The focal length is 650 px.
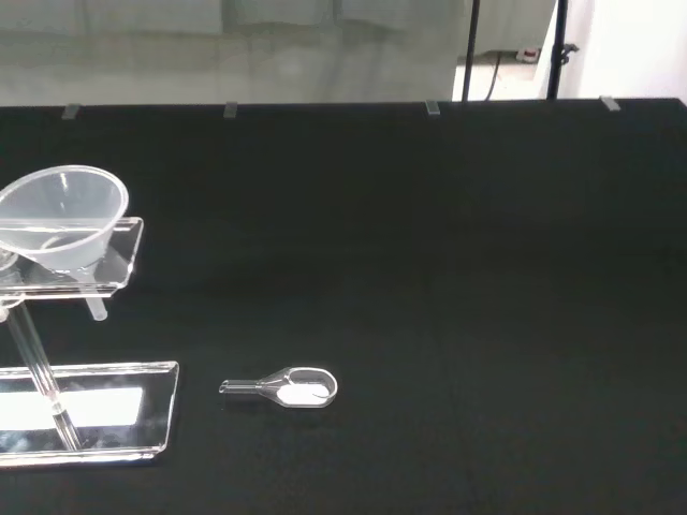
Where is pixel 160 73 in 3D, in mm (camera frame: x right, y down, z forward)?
(-342, -342, 1215)

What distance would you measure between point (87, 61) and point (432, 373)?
90.9cm

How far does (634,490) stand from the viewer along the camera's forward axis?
54.0 cm

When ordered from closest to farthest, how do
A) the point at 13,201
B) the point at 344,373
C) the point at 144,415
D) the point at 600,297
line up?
the point at 13,201, the point at 144,415, the point at 344,373, the point at 600,297

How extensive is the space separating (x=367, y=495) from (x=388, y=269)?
27.4 cm

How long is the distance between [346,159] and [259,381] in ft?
1.317

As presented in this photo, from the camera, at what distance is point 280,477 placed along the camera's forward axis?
538 millimetres

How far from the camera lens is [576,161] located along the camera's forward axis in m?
0.921

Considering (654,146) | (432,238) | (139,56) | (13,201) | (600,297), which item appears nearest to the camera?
(13,201)

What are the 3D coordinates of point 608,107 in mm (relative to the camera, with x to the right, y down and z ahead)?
(412, -238, 1041)

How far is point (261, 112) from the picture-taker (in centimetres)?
100.3

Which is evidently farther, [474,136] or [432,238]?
[474,136]

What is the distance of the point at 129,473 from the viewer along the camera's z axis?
53.8 cm

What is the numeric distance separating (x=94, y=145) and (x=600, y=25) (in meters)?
0.967

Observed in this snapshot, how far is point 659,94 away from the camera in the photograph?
3.814 ft

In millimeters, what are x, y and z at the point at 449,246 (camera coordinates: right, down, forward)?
(121, -15, 772)

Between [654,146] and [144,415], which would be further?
[654,146]

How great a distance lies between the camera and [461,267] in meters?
0.743

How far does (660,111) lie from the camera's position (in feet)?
3.403

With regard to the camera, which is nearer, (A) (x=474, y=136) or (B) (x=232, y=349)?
(B) (x=232, y=349)

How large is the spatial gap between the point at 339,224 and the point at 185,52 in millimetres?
588

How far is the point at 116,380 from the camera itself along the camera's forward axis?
1.991 feet

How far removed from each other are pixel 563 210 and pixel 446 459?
40.7cm
